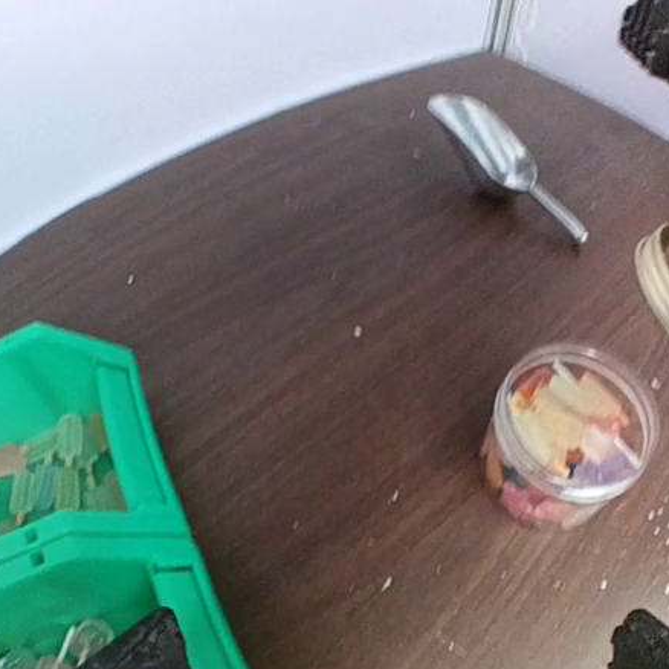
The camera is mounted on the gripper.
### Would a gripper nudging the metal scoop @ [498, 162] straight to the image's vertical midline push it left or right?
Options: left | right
left

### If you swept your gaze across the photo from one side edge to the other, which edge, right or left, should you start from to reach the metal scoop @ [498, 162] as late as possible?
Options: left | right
left

